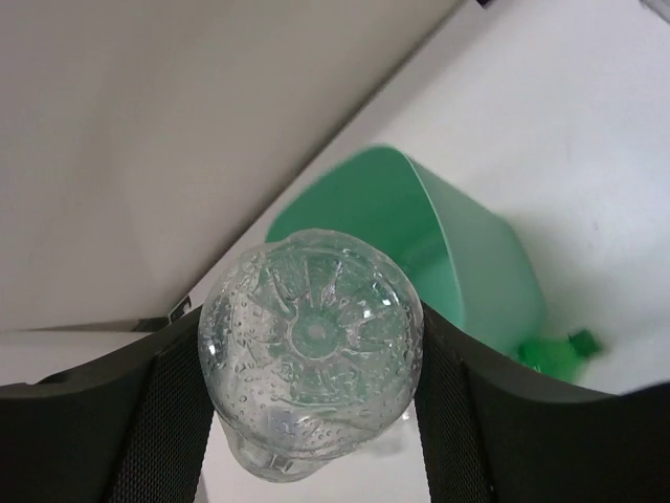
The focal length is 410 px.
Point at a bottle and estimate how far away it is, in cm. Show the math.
Location: (310, 332)
Opposite edges: (208, 390), (420, 307)
Apparent size = √((420 − 208)² + (390 − 307)²) = 228 px
Actual size ≈ 6.1 cm
Depth = focal length × actual size / apparent size = 410 × 6.1 / 228 = 11.0 cm
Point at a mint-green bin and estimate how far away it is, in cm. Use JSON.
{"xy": [464, 259], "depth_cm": 31.8}
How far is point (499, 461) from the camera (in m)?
0.07
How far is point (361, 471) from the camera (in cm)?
64.3
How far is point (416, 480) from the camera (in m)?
0.58
